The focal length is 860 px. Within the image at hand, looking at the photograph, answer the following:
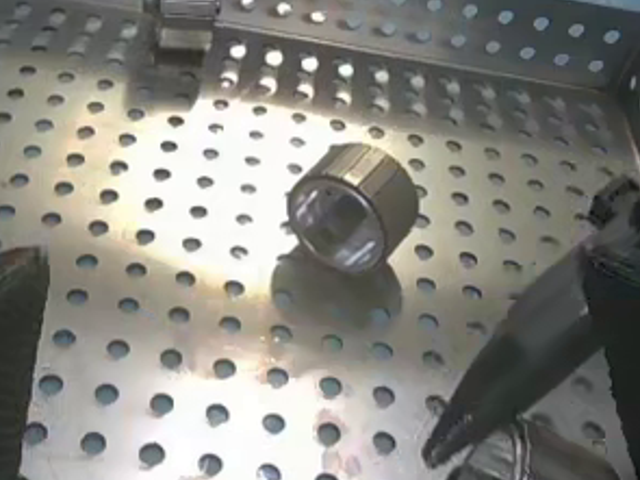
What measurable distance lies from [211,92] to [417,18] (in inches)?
3.72

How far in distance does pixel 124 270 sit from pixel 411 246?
9.3 cm

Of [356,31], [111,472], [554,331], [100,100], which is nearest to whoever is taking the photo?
[554,331]

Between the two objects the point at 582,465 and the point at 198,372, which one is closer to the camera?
the point at 582,465

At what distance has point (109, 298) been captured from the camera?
0.242m

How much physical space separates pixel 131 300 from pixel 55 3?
0.158 m

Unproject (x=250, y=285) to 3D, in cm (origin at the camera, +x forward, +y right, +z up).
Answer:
(25.7, -2.1, -1.4)

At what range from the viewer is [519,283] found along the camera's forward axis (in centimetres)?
28.1

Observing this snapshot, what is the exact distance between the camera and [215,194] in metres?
0.281

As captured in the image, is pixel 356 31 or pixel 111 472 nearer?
pixel 111 472

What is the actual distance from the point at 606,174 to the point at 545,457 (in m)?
0.183

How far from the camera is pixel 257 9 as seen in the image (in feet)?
1.139

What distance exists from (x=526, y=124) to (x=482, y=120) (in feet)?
0.058

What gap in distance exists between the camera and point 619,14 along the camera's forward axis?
35.5 cm

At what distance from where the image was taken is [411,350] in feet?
0.830

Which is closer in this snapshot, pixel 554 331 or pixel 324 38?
pixel 554 331

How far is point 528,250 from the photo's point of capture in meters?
0.293

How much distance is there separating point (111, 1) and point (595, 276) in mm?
285

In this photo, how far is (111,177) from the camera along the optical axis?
10.89 inches

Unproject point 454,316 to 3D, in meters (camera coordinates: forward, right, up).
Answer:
(0.266, 0.040, -0.023)

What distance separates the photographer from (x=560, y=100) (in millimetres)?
359

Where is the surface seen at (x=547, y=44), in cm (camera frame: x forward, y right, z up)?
(36.0, 9.3, 8.1)

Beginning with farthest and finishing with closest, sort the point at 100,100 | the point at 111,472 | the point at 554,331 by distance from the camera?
the point at 100,100 → the point at 111,472 → the point at 554,331
